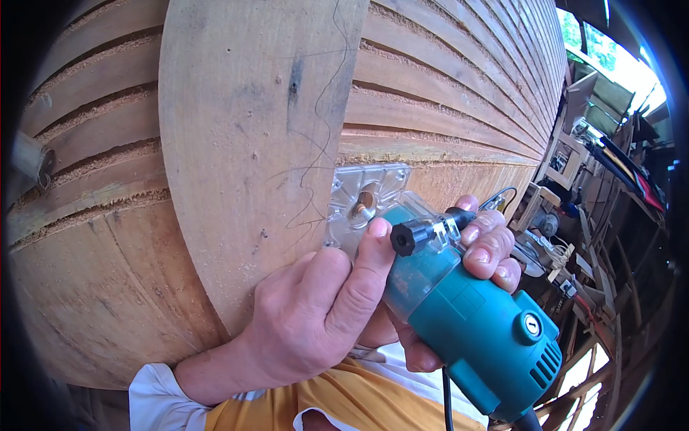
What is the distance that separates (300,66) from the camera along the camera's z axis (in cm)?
9.1

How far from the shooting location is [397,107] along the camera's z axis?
0.535 feet

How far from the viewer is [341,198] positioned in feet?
0.578

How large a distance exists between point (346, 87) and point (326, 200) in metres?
0.079

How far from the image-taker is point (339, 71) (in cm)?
10.3

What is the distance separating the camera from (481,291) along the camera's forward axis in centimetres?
10.5

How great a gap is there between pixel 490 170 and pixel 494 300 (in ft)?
1.162

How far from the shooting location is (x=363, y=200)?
20.9cm

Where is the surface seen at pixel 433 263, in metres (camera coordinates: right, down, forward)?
(0.052, 0.028, 0.123)

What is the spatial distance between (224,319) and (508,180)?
26.97 inches

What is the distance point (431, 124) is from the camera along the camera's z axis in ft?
0.646

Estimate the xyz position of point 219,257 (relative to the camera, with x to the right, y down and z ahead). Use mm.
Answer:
(-86, 28, 131)

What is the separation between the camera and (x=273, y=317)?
11.9 cm

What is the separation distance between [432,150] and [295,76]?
17.6cm

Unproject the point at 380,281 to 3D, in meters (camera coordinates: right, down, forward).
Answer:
(0.020, 0.037, 0.122)

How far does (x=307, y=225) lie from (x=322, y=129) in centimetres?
7.2

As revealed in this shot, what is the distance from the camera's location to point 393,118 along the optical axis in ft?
0.550
